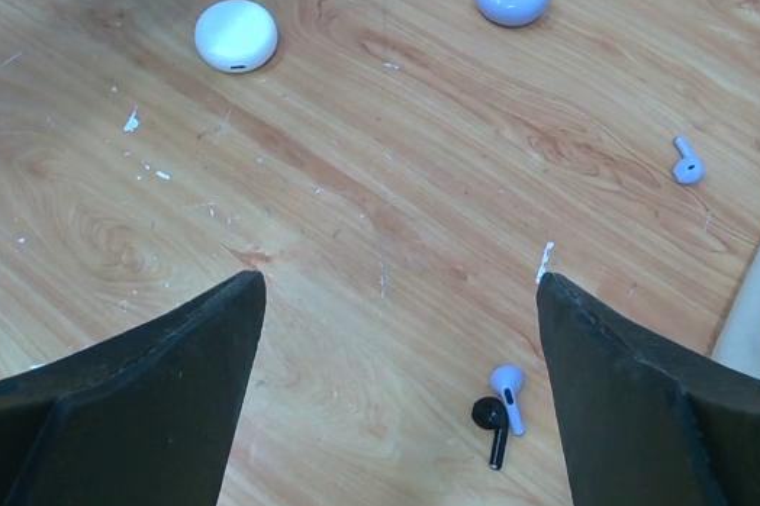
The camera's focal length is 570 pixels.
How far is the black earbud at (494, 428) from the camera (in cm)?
25.7
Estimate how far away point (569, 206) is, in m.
0.327
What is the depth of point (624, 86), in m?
0.365
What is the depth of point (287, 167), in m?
0.326
